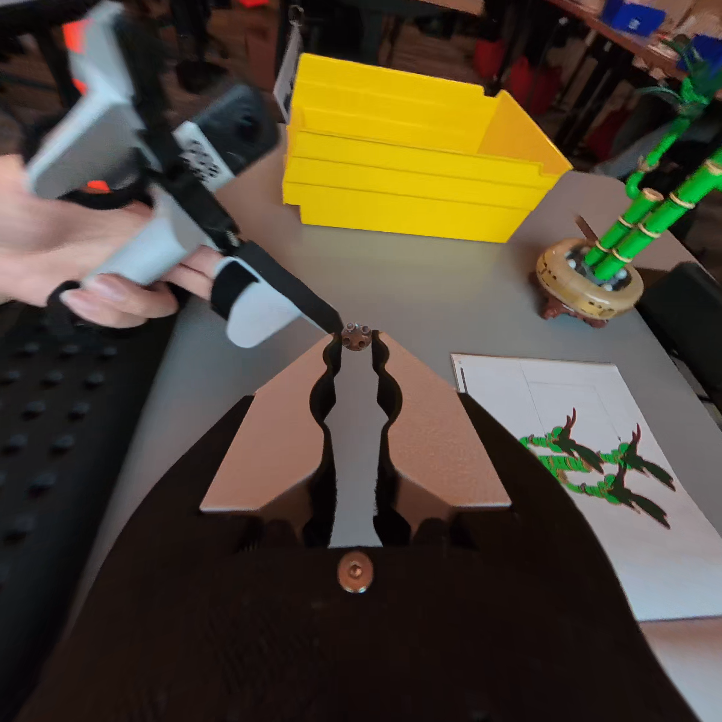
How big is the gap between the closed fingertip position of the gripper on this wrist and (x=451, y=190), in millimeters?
263

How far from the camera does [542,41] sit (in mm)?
2665

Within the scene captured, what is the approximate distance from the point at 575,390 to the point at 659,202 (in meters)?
0.169

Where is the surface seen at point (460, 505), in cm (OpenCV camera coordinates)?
(2.1, 3.1, 6.4)

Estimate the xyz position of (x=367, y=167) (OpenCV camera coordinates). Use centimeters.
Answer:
(0.6, -19.1, 29.8)

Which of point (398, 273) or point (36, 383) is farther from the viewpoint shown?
point (398, 273)

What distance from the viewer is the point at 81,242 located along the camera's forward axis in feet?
0.577

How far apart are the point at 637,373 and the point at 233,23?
4.505m

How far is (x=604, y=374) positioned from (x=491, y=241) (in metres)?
0.206

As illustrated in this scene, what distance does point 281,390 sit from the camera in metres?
0.097

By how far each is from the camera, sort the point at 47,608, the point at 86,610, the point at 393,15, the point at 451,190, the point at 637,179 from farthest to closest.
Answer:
the point at 393,15 > the point at 451,190 > the point at 637,179 > the point at 47,608 > the point at 86,610

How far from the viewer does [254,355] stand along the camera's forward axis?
9.91 inches

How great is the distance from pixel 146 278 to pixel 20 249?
2.49 inches

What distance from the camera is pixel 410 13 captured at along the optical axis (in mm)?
1101

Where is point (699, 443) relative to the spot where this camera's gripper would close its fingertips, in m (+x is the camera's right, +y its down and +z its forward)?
(0.307, 0.087, 0.120)

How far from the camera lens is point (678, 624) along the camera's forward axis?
0.191m

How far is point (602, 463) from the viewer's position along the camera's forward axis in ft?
0.808

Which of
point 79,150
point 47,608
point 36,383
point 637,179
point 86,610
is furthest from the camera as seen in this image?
point 637,179

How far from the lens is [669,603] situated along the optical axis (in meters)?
0.194

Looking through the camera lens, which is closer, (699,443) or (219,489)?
(219,489)

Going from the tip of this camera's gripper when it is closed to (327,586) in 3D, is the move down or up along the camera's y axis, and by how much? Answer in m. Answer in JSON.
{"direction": "down", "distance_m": 0.049}

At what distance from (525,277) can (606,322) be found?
9.8 centimetres

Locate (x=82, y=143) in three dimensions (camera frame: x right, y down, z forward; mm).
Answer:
(-99, -77, 108)

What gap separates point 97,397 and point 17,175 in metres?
0.122

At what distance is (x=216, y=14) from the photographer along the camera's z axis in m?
2.976

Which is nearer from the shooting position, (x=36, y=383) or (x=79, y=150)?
(x=79, y=150)

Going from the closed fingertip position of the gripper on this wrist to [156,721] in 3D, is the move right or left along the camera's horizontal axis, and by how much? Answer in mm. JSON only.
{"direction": "left", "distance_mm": 23}
